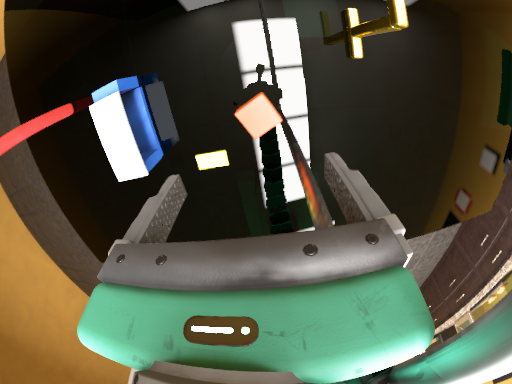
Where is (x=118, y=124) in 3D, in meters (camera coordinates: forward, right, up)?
(0.250, -0.210, 0.103)

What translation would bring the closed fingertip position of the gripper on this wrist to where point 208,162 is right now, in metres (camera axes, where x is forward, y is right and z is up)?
(0.221, -0.086, 0.042)

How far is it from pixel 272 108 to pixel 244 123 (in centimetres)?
5.0

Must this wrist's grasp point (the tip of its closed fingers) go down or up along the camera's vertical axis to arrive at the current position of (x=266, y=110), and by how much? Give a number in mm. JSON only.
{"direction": "up", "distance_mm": 111}

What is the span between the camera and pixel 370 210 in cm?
8.4

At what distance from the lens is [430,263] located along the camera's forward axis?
1.951 metres

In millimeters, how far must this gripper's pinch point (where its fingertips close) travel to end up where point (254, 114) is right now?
180

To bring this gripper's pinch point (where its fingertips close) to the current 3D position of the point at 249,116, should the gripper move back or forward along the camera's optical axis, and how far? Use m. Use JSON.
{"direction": "forward", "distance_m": 0.147}

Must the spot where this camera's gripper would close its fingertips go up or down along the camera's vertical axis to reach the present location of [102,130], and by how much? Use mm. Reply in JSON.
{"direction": "up", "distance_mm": 86}

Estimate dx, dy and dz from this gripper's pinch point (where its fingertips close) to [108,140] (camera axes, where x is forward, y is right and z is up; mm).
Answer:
(112, -236, 71)

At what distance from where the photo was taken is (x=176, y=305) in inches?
1.87

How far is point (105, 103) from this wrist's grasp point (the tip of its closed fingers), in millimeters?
267

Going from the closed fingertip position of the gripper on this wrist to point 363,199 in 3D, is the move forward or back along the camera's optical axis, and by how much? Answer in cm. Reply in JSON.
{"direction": "back", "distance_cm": 6.1}

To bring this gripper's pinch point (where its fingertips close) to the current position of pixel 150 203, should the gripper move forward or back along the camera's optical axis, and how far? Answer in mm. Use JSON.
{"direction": "back", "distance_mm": 32}

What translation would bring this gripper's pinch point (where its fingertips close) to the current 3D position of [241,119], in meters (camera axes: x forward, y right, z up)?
(0.150, -0.019, 0.099)

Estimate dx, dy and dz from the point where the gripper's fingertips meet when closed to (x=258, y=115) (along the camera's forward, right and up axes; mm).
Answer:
(146, 7, 104)

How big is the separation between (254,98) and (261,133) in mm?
57

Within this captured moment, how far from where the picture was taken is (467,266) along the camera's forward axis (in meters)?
1.347

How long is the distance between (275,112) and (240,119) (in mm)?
55

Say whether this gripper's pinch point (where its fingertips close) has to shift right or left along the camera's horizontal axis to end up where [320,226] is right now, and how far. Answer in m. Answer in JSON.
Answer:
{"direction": "right", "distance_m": 0.063}
